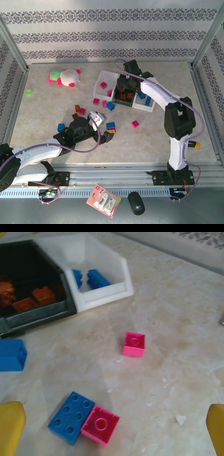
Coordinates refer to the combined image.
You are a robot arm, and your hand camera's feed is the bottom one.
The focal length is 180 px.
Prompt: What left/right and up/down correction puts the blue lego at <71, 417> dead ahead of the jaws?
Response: 4.8 centimetres left / 8.7 centimetres down

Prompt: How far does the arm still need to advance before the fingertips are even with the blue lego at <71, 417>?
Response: approximately 7.6 centimetres

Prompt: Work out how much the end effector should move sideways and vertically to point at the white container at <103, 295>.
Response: 2.1 centimetres left / 0.9 centimetres up

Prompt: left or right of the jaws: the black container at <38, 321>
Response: left

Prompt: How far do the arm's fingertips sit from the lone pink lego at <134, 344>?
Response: approximately 19.1 centimetres

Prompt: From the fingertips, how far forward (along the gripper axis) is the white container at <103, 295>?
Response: approximately 26.4 centimetres

